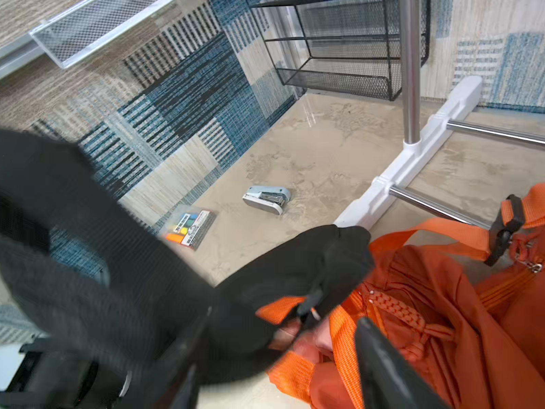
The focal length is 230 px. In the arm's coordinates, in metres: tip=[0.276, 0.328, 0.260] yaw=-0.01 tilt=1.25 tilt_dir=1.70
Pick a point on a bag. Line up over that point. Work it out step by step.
Bag: pixel (508, 343)
Spot straight below the gripper: (353, 392)
Error right in the picture ≈ 0.125 m
Error up in the picture ≈ 0.020 m
Picture right, in the arm's axes = (cos(yaw), sin(yaw)) = (cos(-0.01), sin(-0.01)) = (1.000, -0.010)
Picture up, in the arm's axes = (-sin(yaw), cos(yaw)) = (0.010, 1.000)
Move = error right × picture right + error up × picture up = 0.125 × (1.000, -0.010) + 0.020 × (0.010, 1.000) = (0.125, 0.019) m
Target = tip + move = (0.276, 0.328) + (0.125, 0.019) = (0.401, 0.347) m
Distance to move = √(0.125² + 0.019²) = 0.126 m
Lined up already (within 0.02 m)? 0.126 ≥ 0.02, so no
